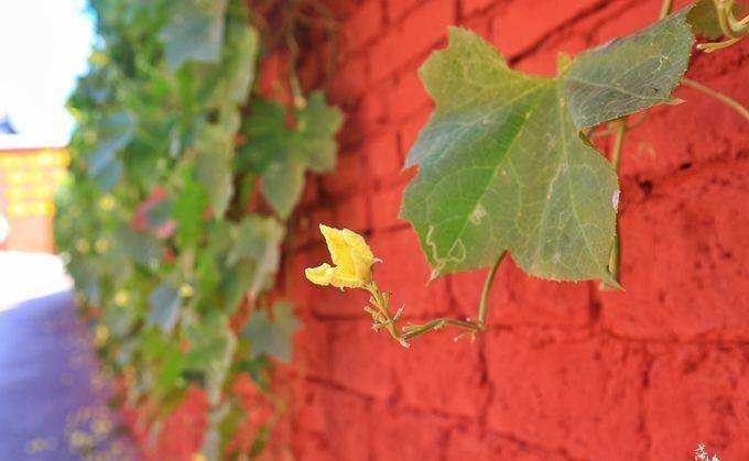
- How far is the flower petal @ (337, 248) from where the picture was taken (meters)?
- around 0.447 m
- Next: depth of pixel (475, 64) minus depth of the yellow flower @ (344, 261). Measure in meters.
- around 0.087 m
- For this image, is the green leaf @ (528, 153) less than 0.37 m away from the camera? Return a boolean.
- false
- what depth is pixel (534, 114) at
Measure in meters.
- around 0.498 m
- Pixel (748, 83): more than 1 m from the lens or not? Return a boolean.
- false
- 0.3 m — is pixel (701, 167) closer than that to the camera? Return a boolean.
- false
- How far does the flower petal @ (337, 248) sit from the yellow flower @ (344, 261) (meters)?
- around 0.007 m
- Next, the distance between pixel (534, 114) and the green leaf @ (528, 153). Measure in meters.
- around 0.020 m
